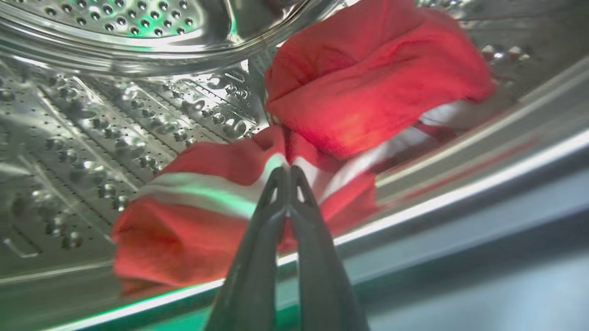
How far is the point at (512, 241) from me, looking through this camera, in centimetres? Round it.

about 9 cm

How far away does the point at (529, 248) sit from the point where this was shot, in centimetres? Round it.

about 8 cm

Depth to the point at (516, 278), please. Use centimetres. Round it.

about 8 cm

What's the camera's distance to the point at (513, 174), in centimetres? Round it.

about 9 cm

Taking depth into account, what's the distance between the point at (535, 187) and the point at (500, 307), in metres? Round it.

about 0.05 m

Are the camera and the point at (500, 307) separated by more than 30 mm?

yes

